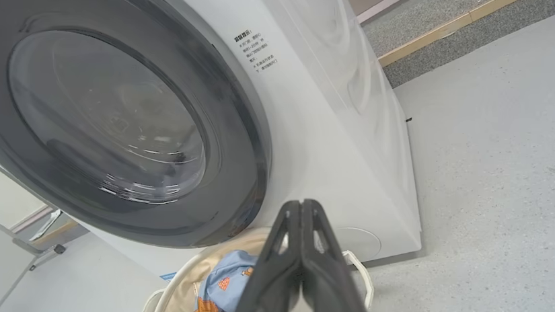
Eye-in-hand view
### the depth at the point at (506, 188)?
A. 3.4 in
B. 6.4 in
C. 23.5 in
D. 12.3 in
C.

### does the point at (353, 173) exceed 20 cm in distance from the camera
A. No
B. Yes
B.

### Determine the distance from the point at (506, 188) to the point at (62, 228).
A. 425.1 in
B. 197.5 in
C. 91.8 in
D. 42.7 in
C.

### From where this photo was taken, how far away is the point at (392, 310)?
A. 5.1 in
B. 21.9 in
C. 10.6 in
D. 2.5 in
B.

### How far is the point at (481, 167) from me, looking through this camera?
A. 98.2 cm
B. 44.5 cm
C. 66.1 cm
C.

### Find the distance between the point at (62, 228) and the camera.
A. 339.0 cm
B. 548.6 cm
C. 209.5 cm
C.

